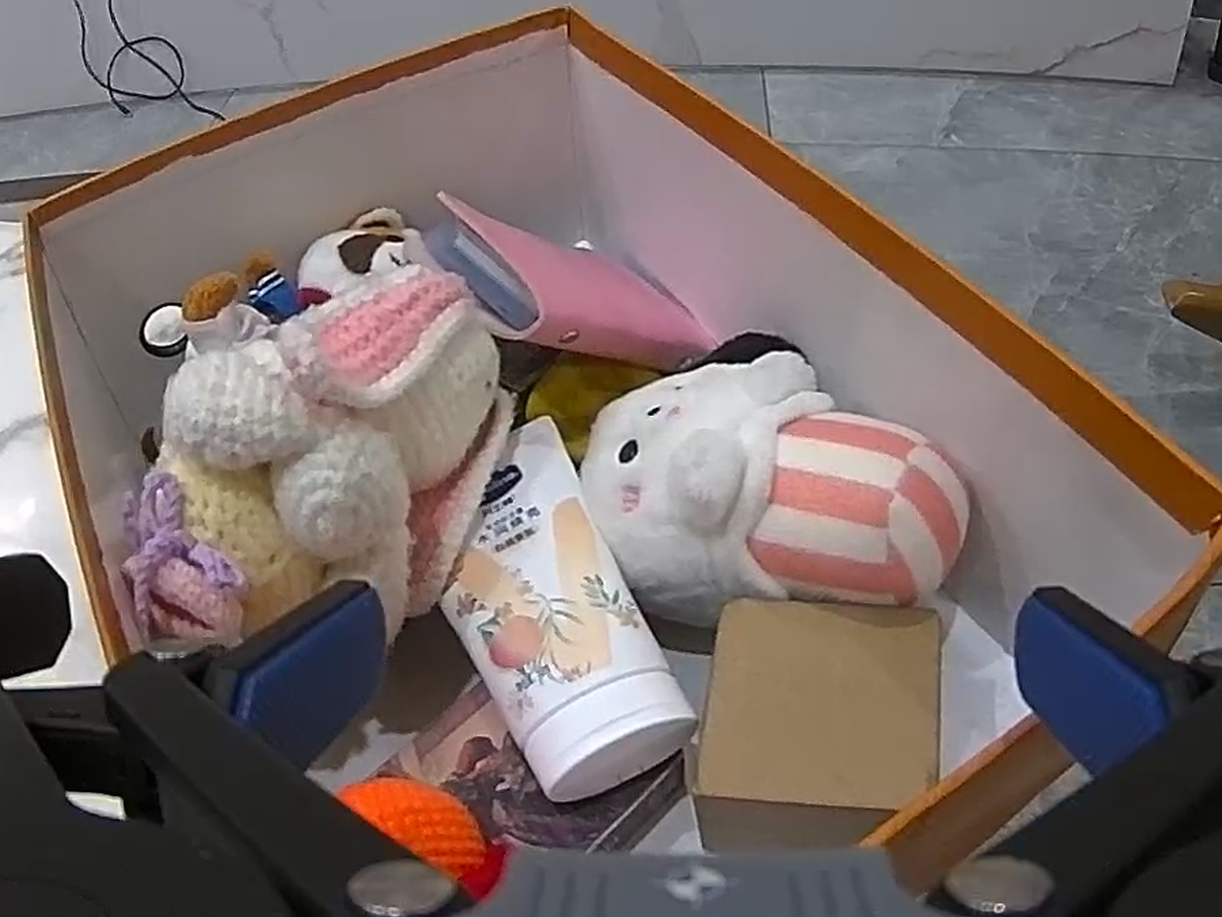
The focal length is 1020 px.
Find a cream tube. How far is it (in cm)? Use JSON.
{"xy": [573, 633], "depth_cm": 24.7}
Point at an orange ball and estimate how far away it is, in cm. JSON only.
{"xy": [416, 814], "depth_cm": 20.6}
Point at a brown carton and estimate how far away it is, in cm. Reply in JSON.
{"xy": [816, 700], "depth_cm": 23.6}
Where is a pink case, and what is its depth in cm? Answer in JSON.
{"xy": [573, 291], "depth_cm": 32.3}
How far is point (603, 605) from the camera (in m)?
0.25
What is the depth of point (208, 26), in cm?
131.0
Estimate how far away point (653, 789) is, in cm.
24.0
